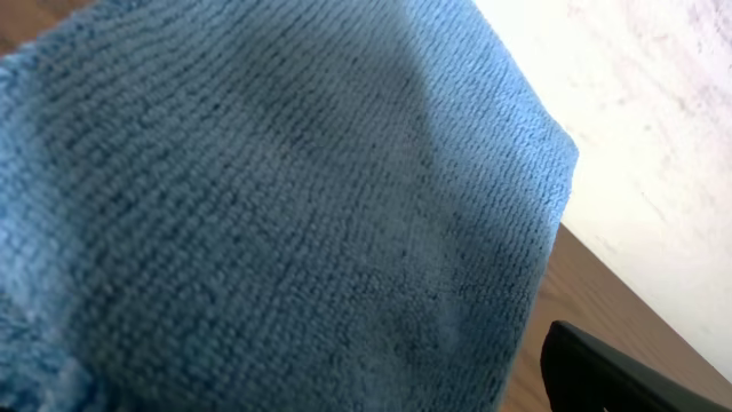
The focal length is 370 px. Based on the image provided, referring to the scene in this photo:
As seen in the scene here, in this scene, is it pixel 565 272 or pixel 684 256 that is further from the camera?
pixel 684 256

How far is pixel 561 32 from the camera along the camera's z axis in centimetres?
23.7

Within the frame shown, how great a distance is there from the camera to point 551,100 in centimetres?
27.4

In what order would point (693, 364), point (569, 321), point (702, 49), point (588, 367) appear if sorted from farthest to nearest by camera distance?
point (693, 364) → point (569, 321) → point (702, 49) → point (588, 367)

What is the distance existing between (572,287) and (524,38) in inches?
8.18

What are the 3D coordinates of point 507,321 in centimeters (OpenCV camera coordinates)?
(4.2, 3.5, 11.2)

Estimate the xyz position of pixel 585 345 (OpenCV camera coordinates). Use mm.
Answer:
(45, 29, 77)

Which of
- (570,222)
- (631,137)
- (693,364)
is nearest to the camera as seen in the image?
(631,137)

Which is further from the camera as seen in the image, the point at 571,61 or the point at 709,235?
the point at 709,235

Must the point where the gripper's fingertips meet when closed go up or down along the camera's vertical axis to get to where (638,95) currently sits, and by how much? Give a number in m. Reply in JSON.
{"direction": "up", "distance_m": 0.109}

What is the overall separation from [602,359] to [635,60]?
0.787 feet

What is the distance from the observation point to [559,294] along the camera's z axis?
305mm

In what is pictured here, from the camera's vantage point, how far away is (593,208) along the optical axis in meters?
0.34

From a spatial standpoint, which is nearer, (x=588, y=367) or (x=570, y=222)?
(x=588, y=367)

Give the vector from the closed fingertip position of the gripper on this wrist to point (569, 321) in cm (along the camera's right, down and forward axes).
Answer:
(16.5, 6.0, 20.8)

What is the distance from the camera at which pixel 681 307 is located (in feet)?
1.30

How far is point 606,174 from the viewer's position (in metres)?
0.31

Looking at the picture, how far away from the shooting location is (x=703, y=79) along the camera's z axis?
0.23 meters

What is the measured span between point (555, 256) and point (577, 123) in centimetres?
11.1

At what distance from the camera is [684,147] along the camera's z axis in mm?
265

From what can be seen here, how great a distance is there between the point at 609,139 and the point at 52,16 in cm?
34.0

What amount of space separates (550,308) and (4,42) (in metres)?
0.35

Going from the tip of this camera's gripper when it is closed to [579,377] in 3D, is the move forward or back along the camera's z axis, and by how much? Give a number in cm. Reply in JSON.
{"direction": "back", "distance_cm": 1.7}

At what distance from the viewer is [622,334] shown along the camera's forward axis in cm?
34.8

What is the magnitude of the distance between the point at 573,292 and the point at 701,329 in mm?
231

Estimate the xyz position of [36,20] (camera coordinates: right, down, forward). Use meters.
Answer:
(-0.133, -0.075, 0.147)

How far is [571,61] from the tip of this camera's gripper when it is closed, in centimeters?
24.4
